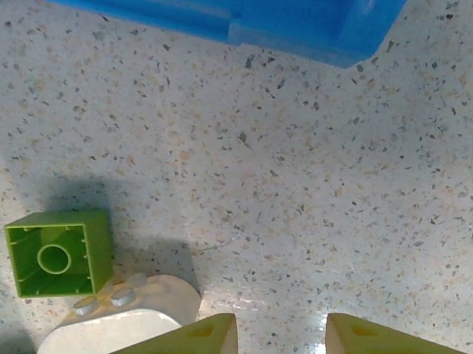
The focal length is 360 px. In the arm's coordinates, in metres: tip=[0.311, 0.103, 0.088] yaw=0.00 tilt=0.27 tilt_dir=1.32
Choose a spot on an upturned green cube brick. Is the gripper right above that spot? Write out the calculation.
Upturned green cube brick: pixel (56, 254)
Going straight down, the gripper lands at: (269, 241)
Offset right in the image ≈ -0.091 m
Offset up in the image ≈ 0.002 m
Image right, in the arm's axes = (cos(yaw), sin(yaw)) = (cos(0.00), sin(0.00)) = (1.000, 0.000)
Image up, in the arm's axes = (-sin(yaw), cos(yaw)) = (0.000, 1.000)
Move = offset right × image right + offset up × image up = -0.091 × (1.000, 0.000) + 0.002 × (0.000, 1.000) = (-0.091, 0.002) m
New position = tip + move = (0.311, 0.103) + (-0.091, 0.002) = (0.220, 0.105) m
Distance to move = √((-0.091)² + 0.002²) = 0.091 m
Lined up (within 0.02 m)? 0.091 ≥ 0.02, so no
